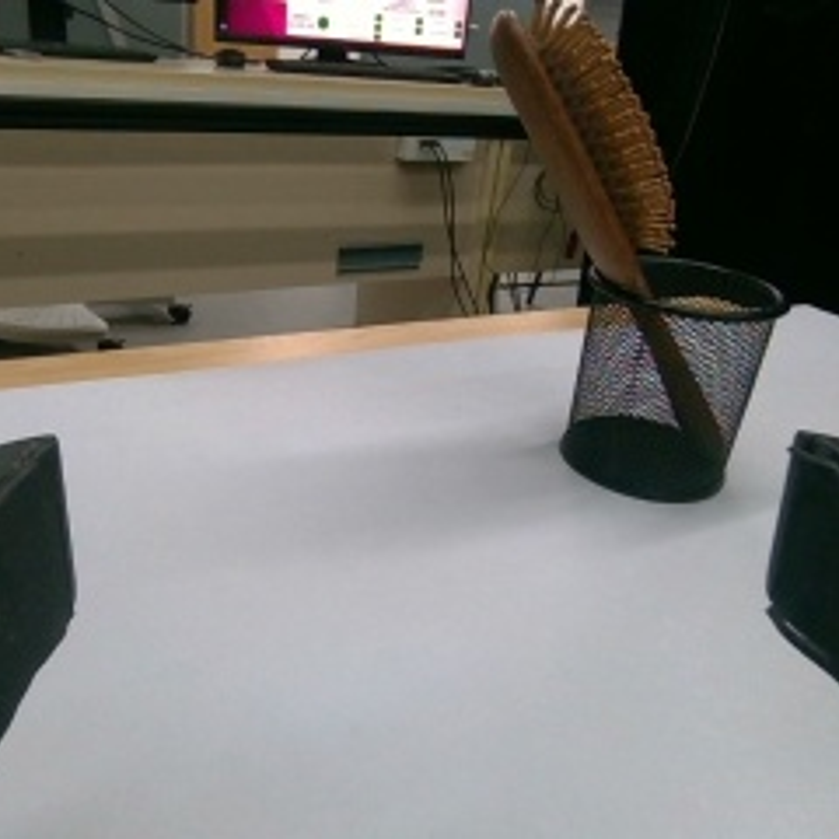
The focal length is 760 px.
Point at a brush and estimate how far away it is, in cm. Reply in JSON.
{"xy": [564, 78], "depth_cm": 30.1}
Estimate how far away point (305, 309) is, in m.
2.486
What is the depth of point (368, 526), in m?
0.328
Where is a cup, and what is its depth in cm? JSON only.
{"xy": [672, 344], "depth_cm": 33.2}
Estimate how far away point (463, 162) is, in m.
1.651
